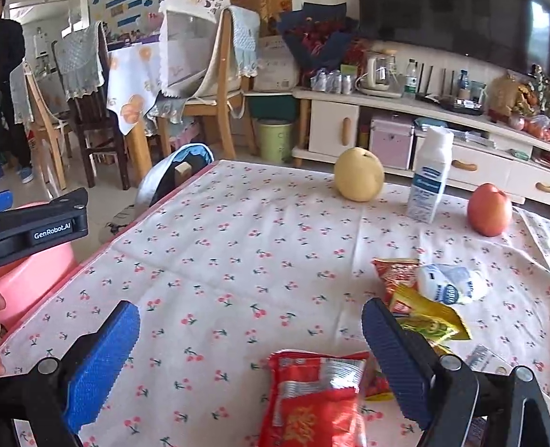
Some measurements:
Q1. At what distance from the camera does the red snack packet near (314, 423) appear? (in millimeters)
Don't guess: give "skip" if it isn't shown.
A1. The camera is 151 mm from the red snack packet near (314, 423).

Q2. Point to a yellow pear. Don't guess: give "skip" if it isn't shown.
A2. (359, 180)

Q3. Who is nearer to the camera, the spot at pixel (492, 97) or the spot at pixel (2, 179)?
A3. The spot at pixel (492, 97) is closest.

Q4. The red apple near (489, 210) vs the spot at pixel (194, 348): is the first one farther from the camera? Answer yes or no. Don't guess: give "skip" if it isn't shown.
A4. yes

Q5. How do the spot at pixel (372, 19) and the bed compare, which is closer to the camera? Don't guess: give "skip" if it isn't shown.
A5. skip

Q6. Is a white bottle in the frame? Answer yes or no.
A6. yes

